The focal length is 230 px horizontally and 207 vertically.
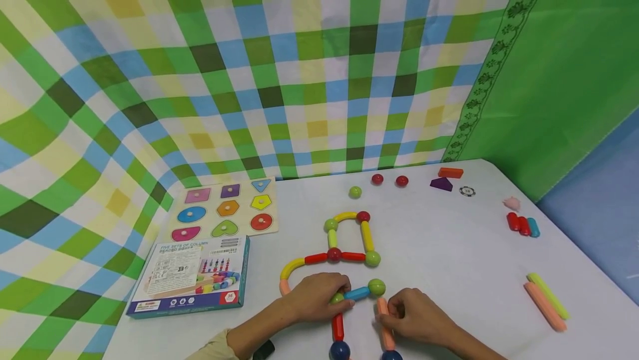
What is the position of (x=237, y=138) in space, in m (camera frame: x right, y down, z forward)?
(-0.209, -0.126, 0.629)

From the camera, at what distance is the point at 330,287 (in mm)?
421

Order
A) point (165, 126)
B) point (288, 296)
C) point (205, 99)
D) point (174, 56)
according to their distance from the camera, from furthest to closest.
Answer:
point (165, 126), point (205, 99), point (174, 56), point (288, 296)

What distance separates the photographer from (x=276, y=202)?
0.68m

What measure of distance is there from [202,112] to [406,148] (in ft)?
1.83

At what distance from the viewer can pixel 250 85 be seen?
20.48 inches

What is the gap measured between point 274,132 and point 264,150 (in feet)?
0.23

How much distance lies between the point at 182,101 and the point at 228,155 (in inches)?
7.45

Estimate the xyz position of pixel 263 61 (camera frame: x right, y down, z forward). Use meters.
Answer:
(-0.106, -0.273, 0.485)

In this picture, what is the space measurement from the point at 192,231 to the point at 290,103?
449 mm

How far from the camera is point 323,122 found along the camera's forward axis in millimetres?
600

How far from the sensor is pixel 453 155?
0.75 metres

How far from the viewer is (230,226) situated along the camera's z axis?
627mm

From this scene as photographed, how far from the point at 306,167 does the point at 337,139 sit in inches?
5.77

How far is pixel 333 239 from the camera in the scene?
0.57 m

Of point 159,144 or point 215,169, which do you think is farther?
point 215,169

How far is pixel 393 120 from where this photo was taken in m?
0.60

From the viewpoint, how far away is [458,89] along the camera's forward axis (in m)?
0.57

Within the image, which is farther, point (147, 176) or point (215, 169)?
point (215, 169)

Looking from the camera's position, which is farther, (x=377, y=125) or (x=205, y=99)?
(x=377, y=125)

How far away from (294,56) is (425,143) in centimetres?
44.9

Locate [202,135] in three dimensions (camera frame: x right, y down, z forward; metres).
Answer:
(-0.295, -0.132, 0.611)

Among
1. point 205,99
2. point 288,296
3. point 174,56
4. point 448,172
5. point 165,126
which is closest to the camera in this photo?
point 288,296
